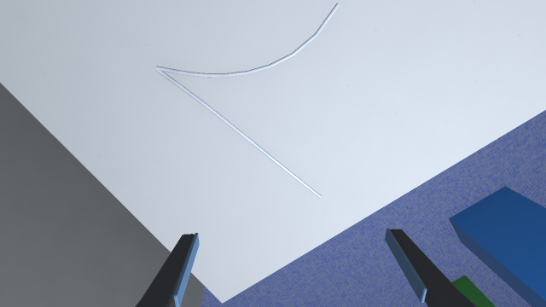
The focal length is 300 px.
Input: To point the jaws dead-on at the spot at <126, 6>, how much should they move horizontally and vertically in the tool frame?
A) 7in to the right, then 4in down
B) 7in to the left, then 4in up
C) 7in to the right, then 4in up
D) 7in to the left, then 4in down
Output: B
Input: How far ahead of the fingertips, along the approach axis, is the spot at <233, 187>?
A) 18in
B) 7in
C) 12in
Output: C
Input: Estimate the distance between the camera and the spot at <335, 64>.
A) 9in
B) 16in
Output: B
Input: How much do the fingers need to go left or right to get in line with the spot at <335, 64>?
A) 3in to the right
B) 3in to the left
Output: A
Input: Can you tell how far the spot at <126, 6> is from the camera?
A) 2in
B) 8in
C) 14in
D) 4in
Output: C
